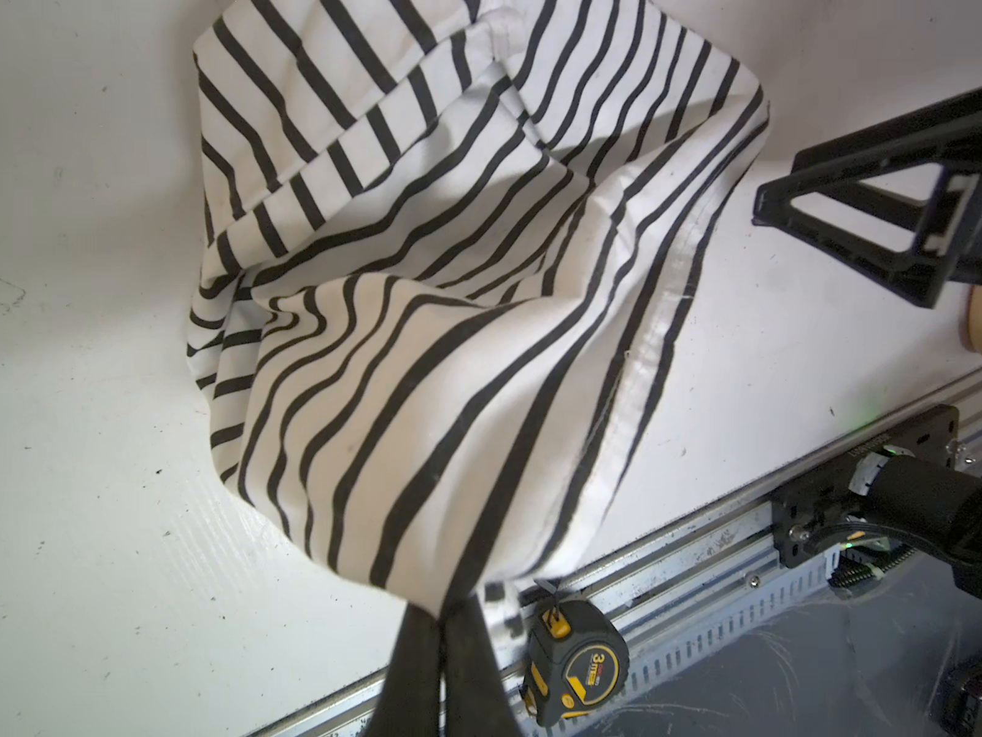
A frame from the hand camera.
If the gripper fingers can only open to 5 centimetres, is the yellow-and-black tape measure at pixel column 577, row 651 too wide to fit between them? Answer yes or no.
Yes.
With the striped cloth at pixel column 471, row 170 as the fixed target, is the yellow-and-black tape measure at pixel column 577, row 651 moved down or up in the image?
Up.
